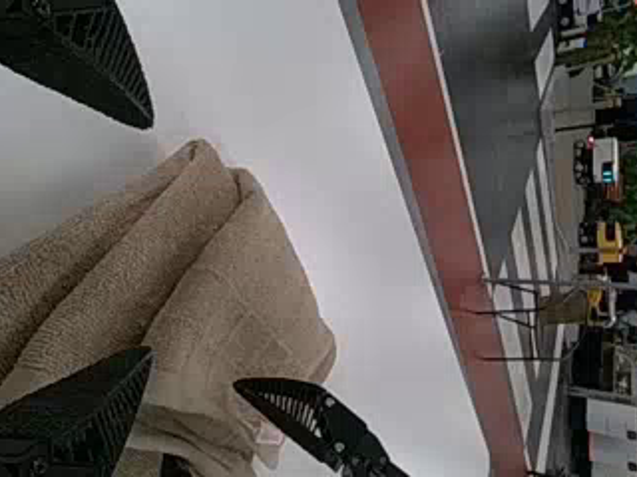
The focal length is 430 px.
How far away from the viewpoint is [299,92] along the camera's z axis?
38.0 centimetres

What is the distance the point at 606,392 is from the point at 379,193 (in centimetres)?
827.5

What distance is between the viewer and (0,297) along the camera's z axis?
0.192 metres

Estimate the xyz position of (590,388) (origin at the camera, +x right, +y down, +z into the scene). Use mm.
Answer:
(4519, 2499, 7037)

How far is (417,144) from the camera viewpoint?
264.4 cm

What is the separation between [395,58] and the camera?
244.7 cm

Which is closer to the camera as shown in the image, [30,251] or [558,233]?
[30,251]

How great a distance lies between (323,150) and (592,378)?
8.472 metres

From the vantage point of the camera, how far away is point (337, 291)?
0.422 m

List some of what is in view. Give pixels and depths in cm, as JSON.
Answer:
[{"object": "layered towel", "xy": [221, 289], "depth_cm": 25.3}]

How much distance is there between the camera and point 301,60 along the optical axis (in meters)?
0.382

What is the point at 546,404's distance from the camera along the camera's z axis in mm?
5343

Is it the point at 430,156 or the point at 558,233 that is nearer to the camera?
the point at 430,156

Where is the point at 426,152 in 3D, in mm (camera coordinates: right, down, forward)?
(696, -556, 2748)

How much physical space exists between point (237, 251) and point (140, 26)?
0.486 feet

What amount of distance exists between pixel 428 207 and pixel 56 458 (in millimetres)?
2773

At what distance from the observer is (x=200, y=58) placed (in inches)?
11.57

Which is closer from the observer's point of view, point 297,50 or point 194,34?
point 194,34
